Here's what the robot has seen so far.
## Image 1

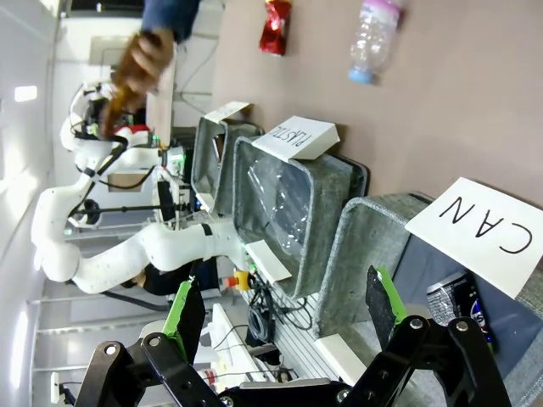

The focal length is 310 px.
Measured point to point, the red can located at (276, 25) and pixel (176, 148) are one hundred eleven centimetres apart.
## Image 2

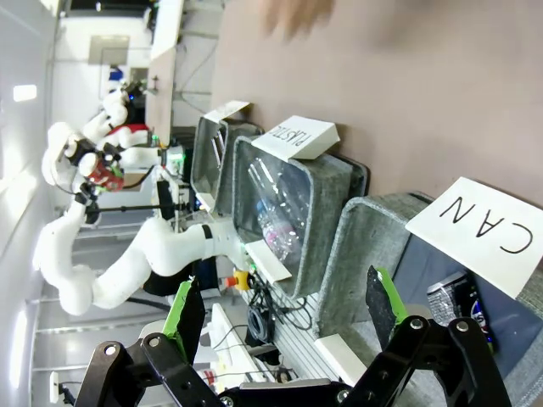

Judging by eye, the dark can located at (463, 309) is twenty-seven centimetres from the camera.
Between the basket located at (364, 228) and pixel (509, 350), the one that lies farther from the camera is the basket located at (364, 228).
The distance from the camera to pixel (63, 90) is three hundred eighty-six centimetres.
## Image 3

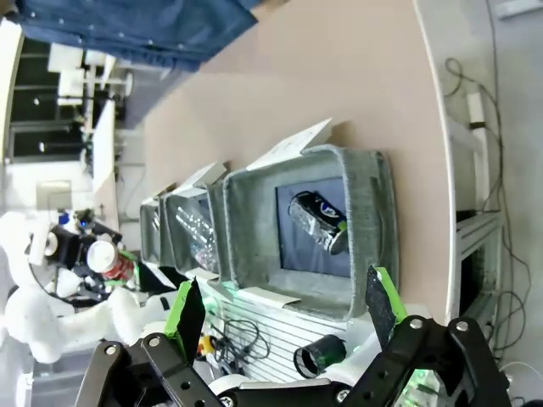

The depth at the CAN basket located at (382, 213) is thirty-six centimetres.
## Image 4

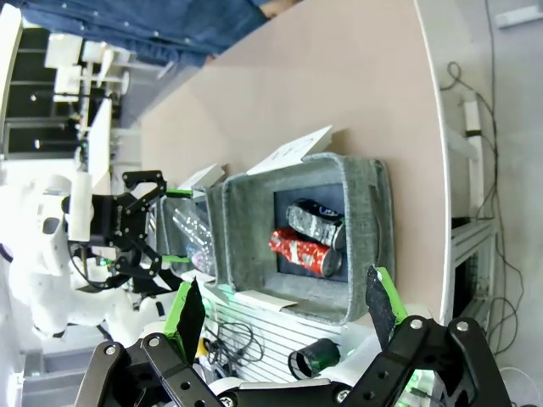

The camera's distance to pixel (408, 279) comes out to thirty-seven centimetres.
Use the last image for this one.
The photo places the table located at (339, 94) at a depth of forty-six centimetres.
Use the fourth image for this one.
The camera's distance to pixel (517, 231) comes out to eighty-two centimetres.
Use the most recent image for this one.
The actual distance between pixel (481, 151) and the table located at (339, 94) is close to seventy-nine centimetres.
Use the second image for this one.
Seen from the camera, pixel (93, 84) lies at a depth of three hundred ninety-nine centimetres.
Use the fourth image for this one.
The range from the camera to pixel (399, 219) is thirty-eight centimetres.
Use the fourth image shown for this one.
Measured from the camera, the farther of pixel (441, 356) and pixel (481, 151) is pixel (481, 151).
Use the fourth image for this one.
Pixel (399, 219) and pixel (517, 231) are eighty-one centimetres apart.
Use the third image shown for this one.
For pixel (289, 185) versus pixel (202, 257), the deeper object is pixel (202, 257).
